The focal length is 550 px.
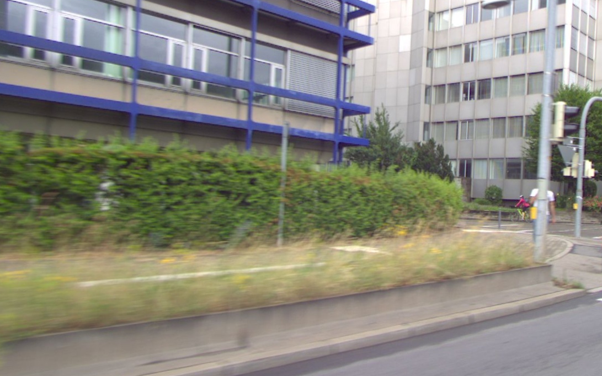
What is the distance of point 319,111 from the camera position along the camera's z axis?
20384 millimetres

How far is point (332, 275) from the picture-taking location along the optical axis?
250 inches

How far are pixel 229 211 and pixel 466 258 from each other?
6.11 metres

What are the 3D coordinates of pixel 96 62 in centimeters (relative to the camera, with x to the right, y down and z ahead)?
(-558, -336, 1626)

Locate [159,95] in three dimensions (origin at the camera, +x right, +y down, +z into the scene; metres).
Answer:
(-4.11, -2.65, 17.11)

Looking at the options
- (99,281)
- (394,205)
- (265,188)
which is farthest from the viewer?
(394,205)

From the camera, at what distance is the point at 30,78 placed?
1520cm

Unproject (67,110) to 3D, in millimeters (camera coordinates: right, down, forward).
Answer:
(-6098, -1970, 15630)

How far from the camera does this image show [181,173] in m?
11.8

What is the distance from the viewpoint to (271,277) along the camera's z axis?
6023 mm

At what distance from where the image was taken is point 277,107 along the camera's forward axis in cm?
1947

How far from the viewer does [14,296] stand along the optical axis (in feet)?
16.7

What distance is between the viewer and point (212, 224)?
12.1m

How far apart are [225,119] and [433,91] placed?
35783 millimetres

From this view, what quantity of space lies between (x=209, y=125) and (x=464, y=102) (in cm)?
3384

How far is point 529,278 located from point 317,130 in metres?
12.4

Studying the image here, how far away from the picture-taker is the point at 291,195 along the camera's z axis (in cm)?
1329

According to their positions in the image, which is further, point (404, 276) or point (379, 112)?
point (379, 112)

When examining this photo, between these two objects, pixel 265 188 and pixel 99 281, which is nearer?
pixel 99 281

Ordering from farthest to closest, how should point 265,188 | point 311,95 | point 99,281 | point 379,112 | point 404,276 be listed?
1. point 379,112
2. point 311,95
3. point 265,188
4. point 404,276
5. point 99,281

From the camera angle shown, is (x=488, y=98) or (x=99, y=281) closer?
(x=99, y=281)

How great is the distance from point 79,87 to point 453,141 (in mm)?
37109

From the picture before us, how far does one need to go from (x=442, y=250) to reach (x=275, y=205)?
555cm
